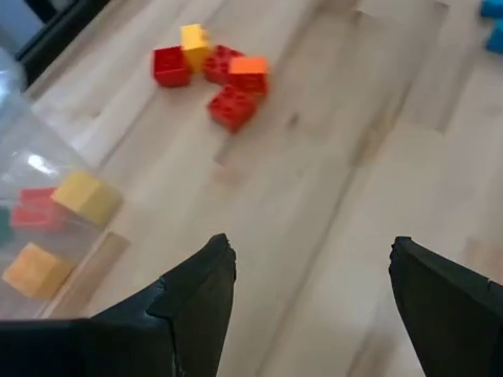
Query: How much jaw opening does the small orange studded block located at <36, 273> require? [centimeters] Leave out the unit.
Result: 3.9
